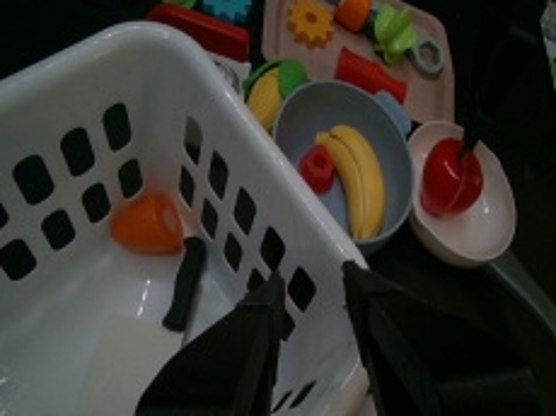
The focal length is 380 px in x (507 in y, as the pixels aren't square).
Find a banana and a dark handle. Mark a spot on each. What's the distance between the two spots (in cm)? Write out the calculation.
Banana: pixel (358, 170), depth ≈ 33.7 cm
Dark handle: pixel (192, 267), depth ≈ 27.1 cm
Difference in the image plane ≈ 14.3 cm
Depth difference = 33.7 − 27.1 = 6.6 cm
Straight-line distance = √(difference in the image plane² + depth difference²) = √(14.3² + 6.6²) = 15.7 cm
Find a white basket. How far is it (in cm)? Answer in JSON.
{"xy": [56, 267], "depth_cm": 24.8}
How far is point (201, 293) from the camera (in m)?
0.277
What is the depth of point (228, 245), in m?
0.266
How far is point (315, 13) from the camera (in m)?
0.446
